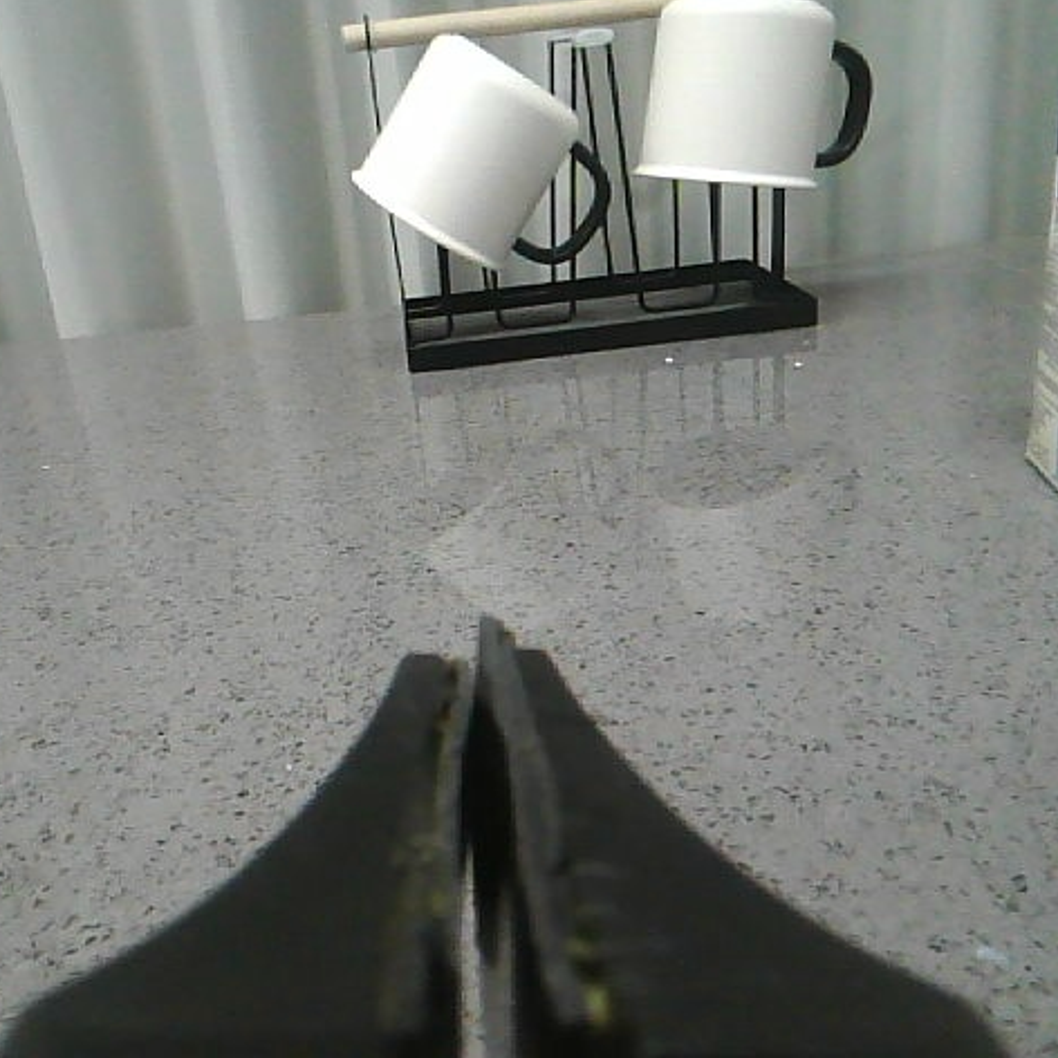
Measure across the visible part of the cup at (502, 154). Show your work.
Actual size: about 8.7 cm
Edges: (444, 244), (544, 90)
Size in the image = sqrt((544 - 444)^2 + (244 - 90)^2) = 184 px
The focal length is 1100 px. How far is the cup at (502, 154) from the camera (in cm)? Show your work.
Depth = focal length * actual size / size in the image = 1100 * 8.7 / 184 = 52.0 cm
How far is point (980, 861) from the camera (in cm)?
22.4
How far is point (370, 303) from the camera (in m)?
0.79
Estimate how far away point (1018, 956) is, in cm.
20.1
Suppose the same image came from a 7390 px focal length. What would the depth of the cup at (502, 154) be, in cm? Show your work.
Depth = focal length * actual size / size in the image = 7390 * 8.7 / 184 = 349.4 cm
